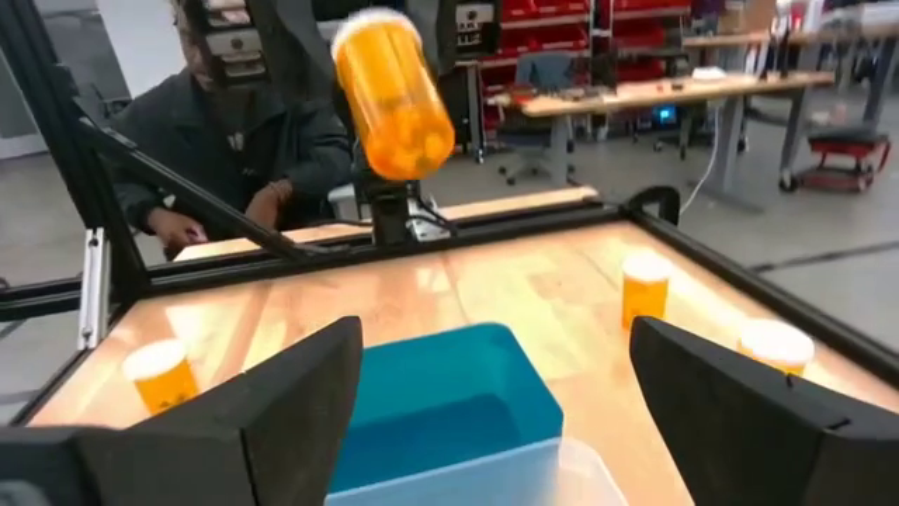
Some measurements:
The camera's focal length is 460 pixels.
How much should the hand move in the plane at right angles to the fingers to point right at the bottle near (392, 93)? Left: 1.3 inches, up: 2.1 inches
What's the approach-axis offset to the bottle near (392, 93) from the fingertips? 3.8 inches
